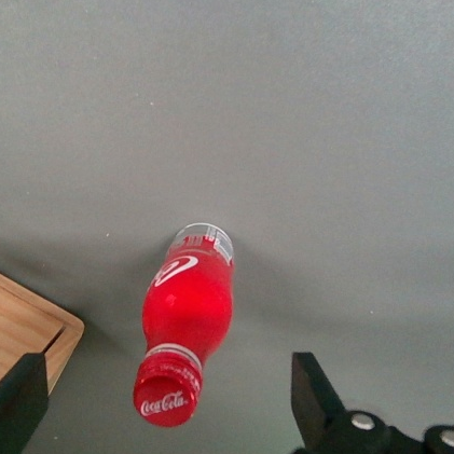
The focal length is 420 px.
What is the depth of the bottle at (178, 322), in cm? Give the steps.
Actual size ≈ 4.7 cm
Opposite edges: (142, 307), (223, 341)
Size in pixels = √((223 - 142)² + (341 - 307)²) = 88 px
Distance = focal length · actual size / size in pixels = 420 · 4.7 / 88 = 22.4 cm
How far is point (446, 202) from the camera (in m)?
0.318
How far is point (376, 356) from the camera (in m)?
0.357
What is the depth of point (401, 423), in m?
0.372
